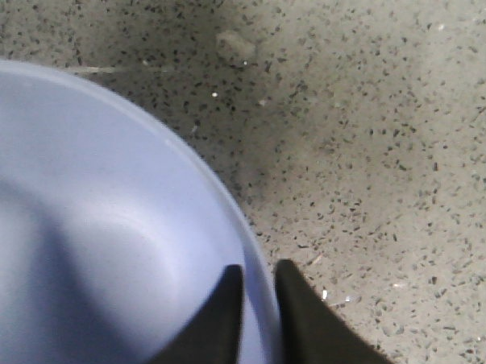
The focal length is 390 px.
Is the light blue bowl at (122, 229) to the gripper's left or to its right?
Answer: left
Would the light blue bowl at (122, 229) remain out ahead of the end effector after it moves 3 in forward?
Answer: no
